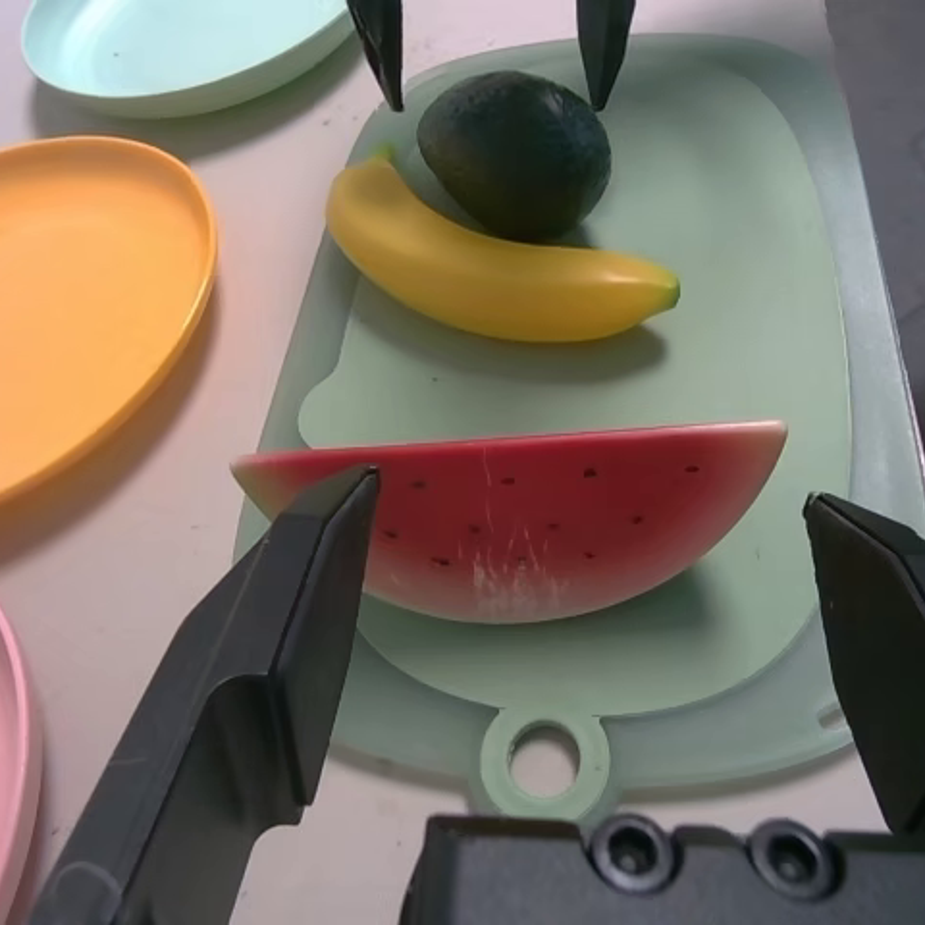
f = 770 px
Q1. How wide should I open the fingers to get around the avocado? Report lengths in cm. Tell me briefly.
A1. For the avocado, the width is 6.0 cm.

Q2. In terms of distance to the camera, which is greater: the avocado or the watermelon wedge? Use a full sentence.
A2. Depth comparison of the avocado and the watermelon wedge: the farther is the avocado.

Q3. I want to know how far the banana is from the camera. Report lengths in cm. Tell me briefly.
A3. The depth at the banana is 24.2 cm.

